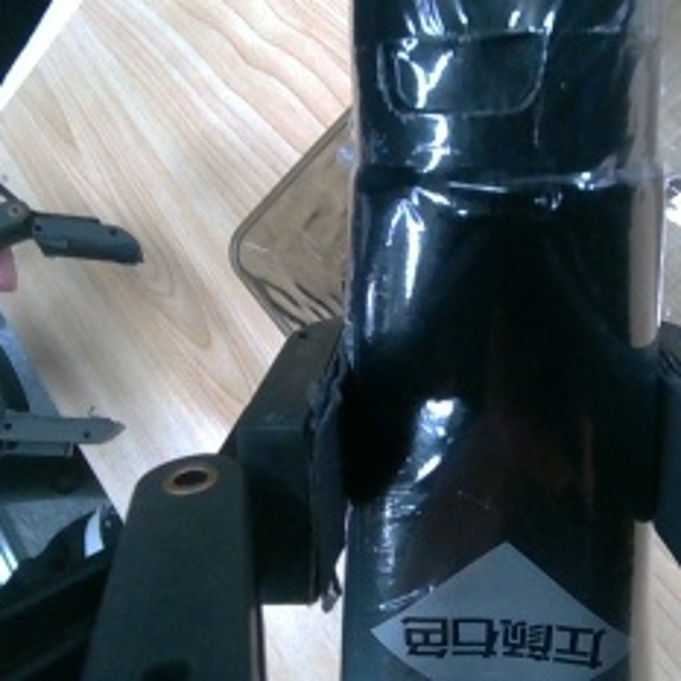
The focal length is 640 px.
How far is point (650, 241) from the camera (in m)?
0.078
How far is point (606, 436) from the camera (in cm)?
7.7
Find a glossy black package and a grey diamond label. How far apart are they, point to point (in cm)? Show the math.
Glossy black package: at (510, 179), depth ≈ 7.2 cm
Grey diamond label: at (501, 626), depth ≈ 7.7 cm
Offset in the image plane ≈ 5.3 cm
Depth offset = 7.7 - 7.2 = 0.5 cm
Distance = sqrt(offset in the image plane^2 + depth offset^2) = sqrt(5.3^2 + 0.5^2) = 5.3 cm
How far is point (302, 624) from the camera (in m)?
0.285
